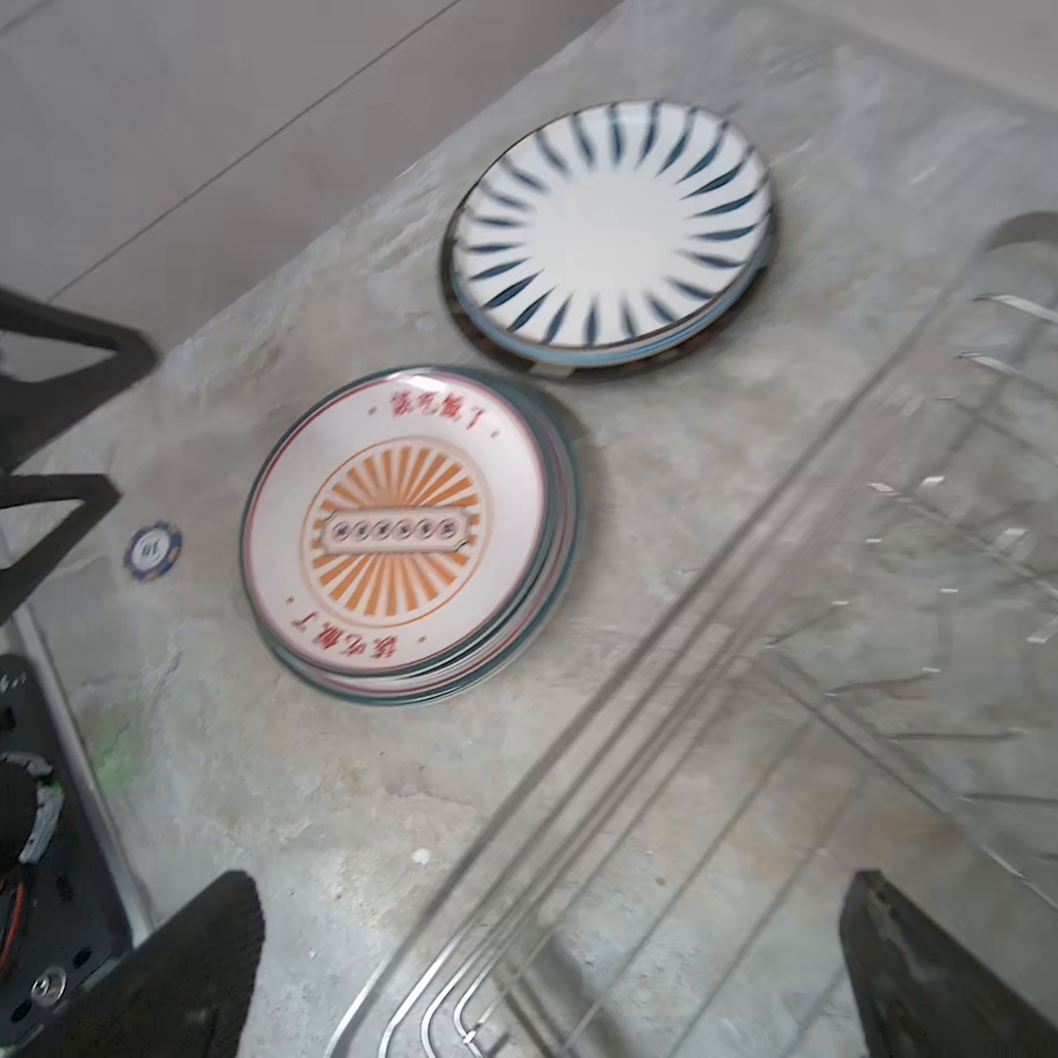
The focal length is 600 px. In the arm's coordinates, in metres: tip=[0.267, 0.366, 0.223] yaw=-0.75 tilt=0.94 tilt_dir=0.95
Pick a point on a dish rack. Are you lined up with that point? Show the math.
Dish rack: at (1032, 669)
Where the gripper would land if lowered vertically: (621, 887)
Offset right in the picture ≈ 0.198 m
Offset up in the picture ≈ 0.086 m
Picture right, in the arm's axes = (cos(yaw), sin(yaw)) = (cos(-0.75), sin(-0.75)) = (0.732, -0.682)
Picture up, in the arm's axes = (-sin(yaw), cos(yaw)) = (0.682, 0.732)
Move = offset right × picture right + offset up × picture up = 0.198 × (0.732, -0.682) + 0.086 × (0.682, 0.732) = (0.204, -0.072) m
Target = tip + move = (0.267, 0.366) + (0.204, -0.072) = (0.471, 0.294) m
Length of the move = √(0.204² + (-0.072)²) = 0.216 m
Lined up (within 0.02 m)? 0.216 ≥ 0.02, so no
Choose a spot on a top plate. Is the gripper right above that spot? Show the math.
Top plate: at (610, 227)
Where the gripper would land if lowered vertically: (621, 887)
Offset right in the picture ≈ 0.016 m
Offset up in the picture ≈ 0.367 m
Picture right, in the arm's axes = (cos(yaw), sin(yaw)) = (cos(-0.75), sin(-0.75)) = (0.732, -0.682)
Picture up, in the arm's axes = (-sin(yaw), cos(yaw)) = (0.682, 0.732)
Move = offset right × picture right + offset up × picture up = 0.016 × (0.732, -0.682) + 0.367 × (0.682, 0.732) = (0.262, 0.258) m
Target = tip + move = (0.267, 0.366) + (0.262, 0.258) = (0.529, 0.624) m
Length of the move = √(0.262² + 0.258²) = 0.368 m
Lined up (within 0.02 m)? 0.368 ≥ 0.02, so no
